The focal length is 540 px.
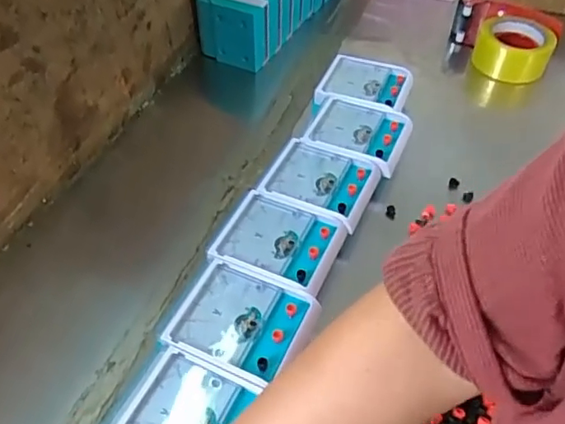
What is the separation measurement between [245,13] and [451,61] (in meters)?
0.365

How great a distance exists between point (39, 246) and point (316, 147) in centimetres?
35.7

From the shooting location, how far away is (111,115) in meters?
0.693

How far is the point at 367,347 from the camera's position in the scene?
30.2 centimetres

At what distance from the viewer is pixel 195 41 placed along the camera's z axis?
0.840 metres

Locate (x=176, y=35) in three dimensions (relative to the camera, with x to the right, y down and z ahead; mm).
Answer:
(-159, -264, 793)

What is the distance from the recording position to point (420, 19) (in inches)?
39.20

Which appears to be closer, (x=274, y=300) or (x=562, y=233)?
(x=562, y=233)

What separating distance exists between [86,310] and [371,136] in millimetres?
424

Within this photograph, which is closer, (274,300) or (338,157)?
(274,300)

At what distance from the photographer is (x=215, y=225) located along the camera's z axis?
0.633 meters

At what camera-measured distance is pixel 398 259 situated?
30.4cm

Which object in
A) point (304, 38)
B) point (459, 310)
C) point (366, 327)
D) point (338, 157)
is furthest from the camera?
point (304, 38)

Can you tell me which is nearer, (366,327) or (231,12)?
(366,327)

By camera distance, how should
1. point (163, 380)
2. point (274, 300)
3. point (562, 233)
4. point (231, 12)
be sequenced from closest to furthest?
point (562, 233), point (163, 380), point (274, 300), point (231, 12)

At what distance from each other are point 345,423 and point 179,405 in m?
0.194

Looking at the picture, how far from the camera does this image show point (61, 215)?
65.7cm

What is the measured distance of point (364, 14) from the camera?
3.355ft

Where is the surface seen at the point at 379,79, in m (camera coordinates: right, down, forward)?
(0.136, -0.186, 0.757)

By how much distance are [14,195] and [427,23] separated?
0.769m

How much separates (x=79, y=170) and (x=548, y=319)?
577mm

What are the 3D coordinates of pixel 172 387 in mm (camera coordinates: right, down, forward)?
(-94, 150, 459)

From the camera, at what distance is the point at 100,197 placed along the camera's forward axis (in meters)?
0.708
